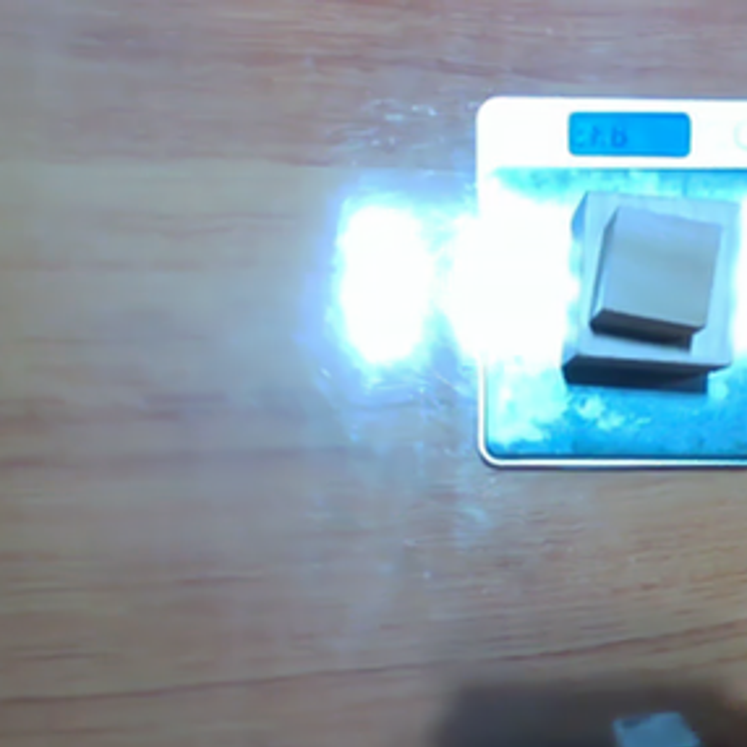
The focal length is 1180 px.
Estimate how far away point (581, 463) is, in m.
0.415
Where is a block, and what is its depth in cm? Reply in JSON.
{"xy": [656, 265], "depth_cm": 33.1}
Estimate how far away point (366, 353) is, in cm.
42.0
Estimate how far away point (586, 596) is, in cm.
42.4
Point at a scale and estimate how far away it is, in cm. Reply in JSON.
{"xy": [575, 155], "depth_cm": 41.1}
